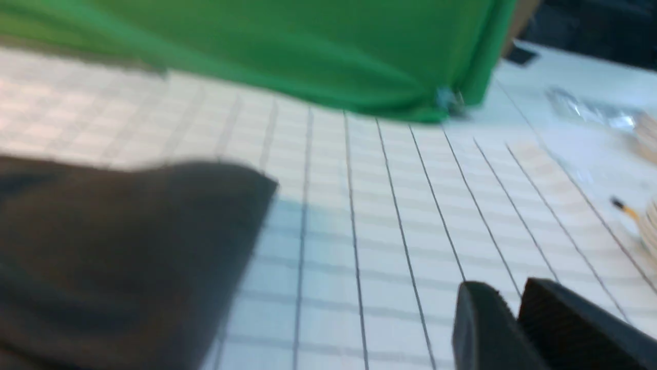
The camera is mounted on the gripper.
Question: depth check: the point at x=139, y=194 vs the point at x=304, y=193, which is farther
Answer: The more distant is the point at x=304, y=193.

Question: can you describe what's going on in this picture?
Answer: it's a blurry view over a white surface marked with a grid of dark lines. a dark brownish-grey item that looks like fabric lies on the left, and green material stretches across the back. there's some clutter off to the right, and a dark gripper part pokes in at the bottom right.

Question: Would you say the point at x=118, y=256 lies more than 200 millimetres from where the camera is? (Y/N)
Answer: Y

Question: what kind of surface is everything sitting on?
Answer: a white surface with a grid of thin dark lines.

